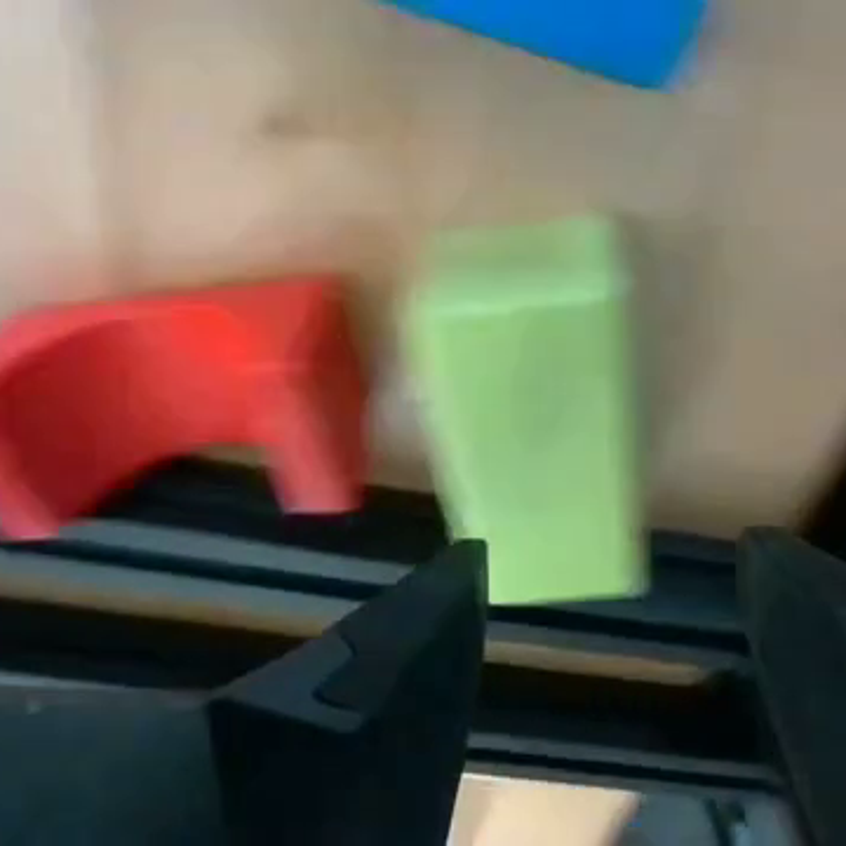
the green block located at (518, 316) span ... 0.065 metres.
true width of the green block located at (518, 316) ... 0.031 metres.
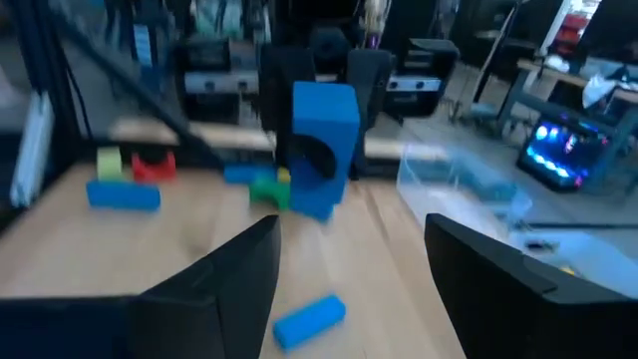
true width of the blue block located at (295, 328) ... 0.028 metres.
